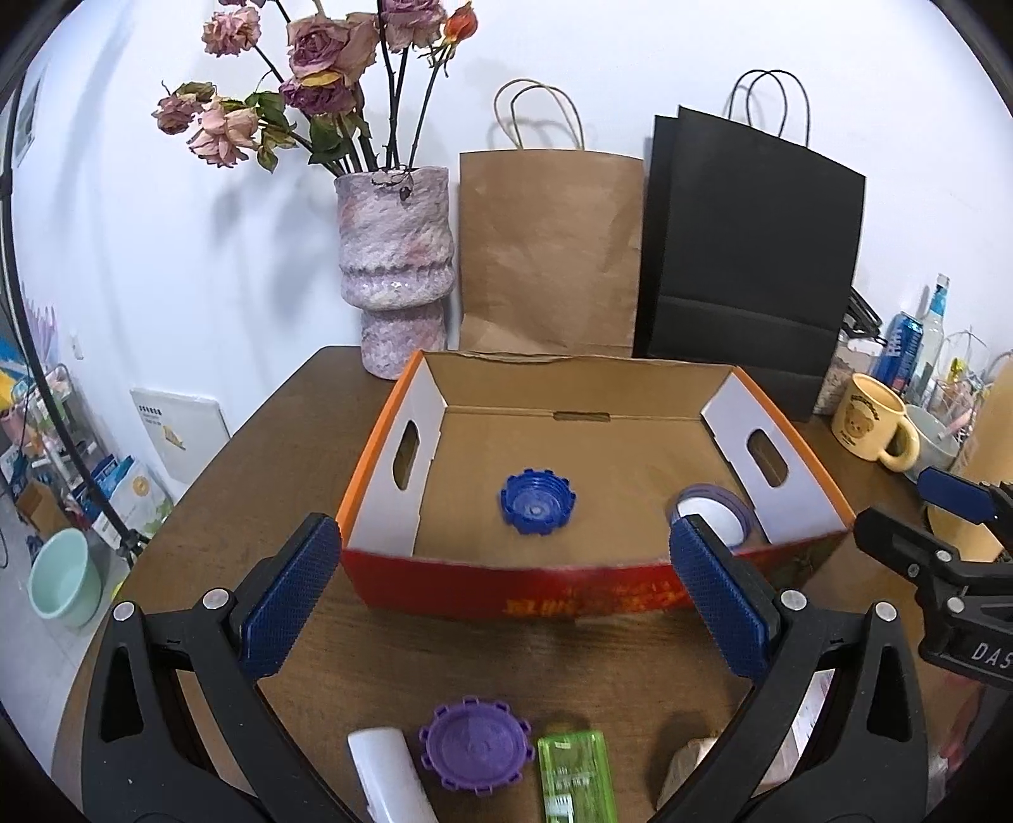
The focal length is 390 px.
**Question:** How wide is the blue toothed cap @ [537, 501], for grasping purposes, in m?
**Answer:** Just about 0.054 m.

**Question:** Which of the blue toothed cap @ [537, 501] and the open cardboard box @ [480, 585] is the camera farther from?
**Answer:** The blue toothed cap lies farther out.

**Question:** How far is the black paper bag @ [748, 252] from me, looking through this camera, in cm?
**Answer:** It's roughly 31.8 cm from the lens.

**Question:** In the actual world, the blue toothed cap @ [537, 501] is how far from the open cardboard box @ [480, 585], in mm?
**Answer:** Around 104 mm, point to point.

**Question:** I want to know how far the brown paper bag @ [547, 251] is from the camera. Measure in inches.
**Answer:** Maybe 15.4 in.

